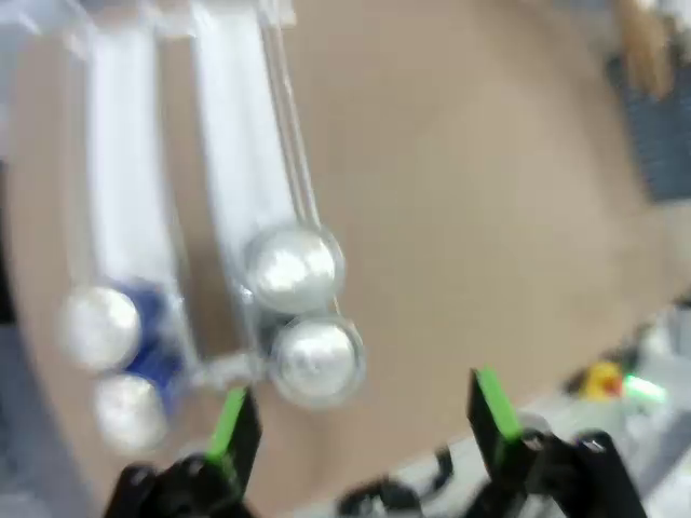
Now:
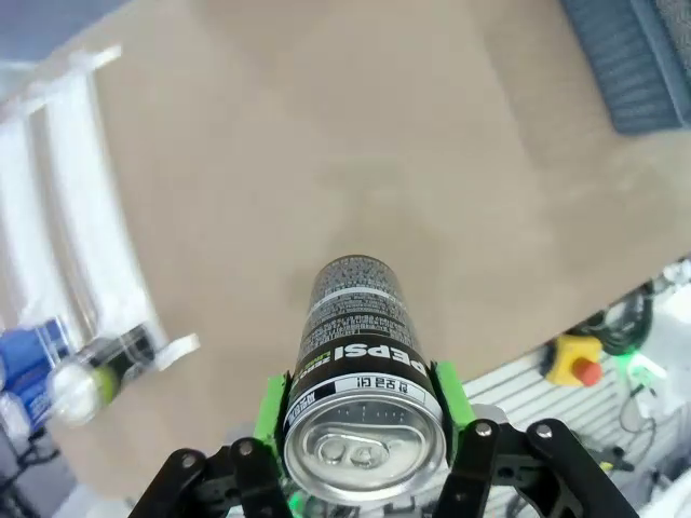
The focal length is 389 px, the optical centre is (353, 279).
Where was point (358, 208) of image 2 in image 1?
[509, 225]
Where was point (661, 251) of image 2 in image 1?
[665, 292]
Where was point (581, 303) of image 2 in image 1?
[625, 326]
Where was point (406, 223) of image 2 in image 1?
[538, 245]
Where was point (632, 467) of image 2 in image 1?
hidden
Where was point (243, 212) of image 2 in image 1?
[423, 206]
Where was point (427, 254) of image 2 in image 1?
[548, 272]
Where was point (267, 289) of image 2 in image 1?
[435, 286]
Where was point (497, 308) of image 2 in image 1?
[583, 323]
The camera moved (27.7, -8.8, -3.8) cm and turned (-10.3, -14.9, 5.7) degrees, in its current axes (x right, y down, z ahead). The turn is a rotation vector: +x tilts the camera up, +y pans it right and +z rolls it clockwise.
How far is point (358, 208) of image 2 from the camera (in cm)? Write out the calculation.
In image 1: (509, 225)
Lens distortion: too large to triangulate
Estimated depth ≈ 39.8 cm
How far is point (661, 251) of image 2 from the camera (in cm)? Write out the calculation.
In image 1: (665, 292)
Lens distortion: too large to triangulate
Estimated depth ≈ 42.8 cm
